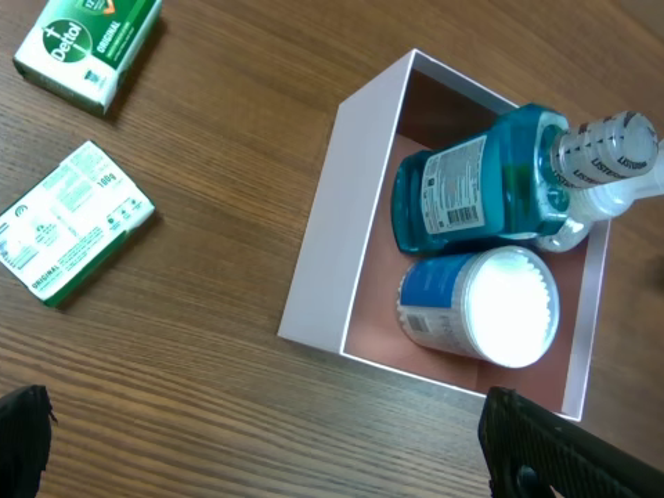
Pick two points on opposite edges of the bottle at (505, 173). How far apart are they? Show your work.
True span: about 17.1 cm
Opposite edges: (393, 189), (654, 154)
Span in pixels = sqrt((654 - 393)^2 + (189 - 154)^2) = 263 px
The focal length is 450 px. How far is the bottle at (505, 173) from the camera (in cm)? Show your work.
Depth = focal length * true span / span in pixels = 450 * 17.1 / 263 = 29.3 cm
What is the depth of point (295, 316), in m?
0.303
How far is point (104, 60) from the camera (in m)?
0.272
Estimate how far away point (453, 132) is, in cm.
34.8
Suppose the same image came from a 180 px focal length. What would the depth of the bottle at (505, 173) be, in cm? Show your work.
Depth = focal length * true span / span in pixels = 180 * 17.1 / 263 = 11.7 cm
